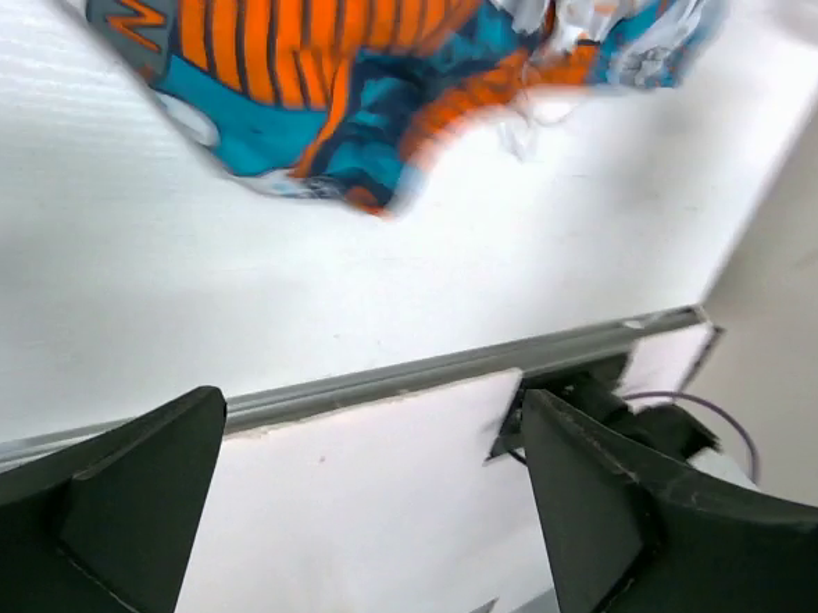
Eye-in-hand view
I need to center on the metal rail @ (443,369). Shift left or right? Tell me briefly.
The metal rail @ (443,369) is positioned to the gripper's right.
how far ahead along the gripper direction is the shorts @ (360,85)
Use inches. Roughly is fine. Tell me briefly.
To be level with the shorts @ (360,85), the gripper must still advance 7 inches.
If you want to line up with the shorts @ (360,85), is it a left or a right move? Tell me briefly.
Horizontally, the shorts @ (360,85) is offset from the gripper to the left.
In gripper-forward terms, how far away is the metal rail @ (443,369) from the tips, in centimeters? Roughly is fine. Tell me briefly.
To be level with the metal rail @ (443,369), the gripper must still advance 20 centimeters.
